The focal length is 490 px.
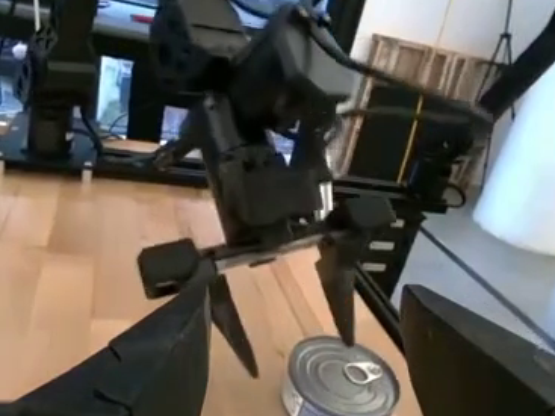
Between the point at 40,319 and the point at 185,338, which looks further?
the point at 40,319

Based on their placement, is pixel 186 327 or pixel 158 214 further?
pixel 158 214

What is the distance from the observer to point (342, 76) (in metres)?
0.319

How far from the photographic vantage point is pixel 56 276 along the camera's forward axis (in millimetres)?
468

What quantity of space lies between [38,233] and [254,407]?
0.310m

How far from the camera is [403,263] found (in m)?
0.873

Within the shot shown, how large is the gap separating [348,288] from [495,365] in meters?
0.322

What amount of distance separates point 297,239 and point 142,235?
292 mm

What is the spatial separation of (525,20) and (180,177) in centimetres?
278.0

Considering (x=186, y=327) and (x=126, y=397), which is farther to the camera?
(x=186, y=327)

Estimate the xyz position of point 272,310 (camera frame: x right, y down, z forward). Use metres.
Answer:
(-0.005, 0.109, 0.518)

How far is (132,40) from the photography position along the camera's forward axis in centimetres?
100.7

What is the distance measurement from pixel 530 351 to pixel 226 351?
399 mm

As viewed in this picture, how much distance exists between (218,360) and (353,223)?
17.5 cm

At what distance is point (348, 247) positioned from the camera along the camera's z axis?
15.18 inches

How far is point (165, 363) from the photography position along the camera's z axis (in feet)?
0.229

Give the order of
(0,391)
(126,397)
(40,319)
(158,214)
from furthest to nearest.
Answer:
(158,214), (40,319), (0,391), (126,397)

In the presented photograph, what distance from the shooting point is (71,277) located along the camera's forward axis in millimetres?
473

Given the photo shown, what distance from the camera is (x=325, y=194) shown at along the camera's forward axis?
0.354 meters

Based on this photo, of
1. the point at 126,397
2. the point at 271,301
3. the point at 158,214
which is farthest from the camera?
the point at 158,214

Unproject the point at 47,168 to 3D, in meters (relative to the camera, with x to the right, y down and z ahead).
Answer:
(-0.312, -0.053, 0.649)

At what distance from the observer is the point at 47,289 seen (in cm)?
44.6

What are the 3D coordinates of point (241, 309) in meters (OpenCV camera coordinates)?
(-0.038, 0.106, 0.507)
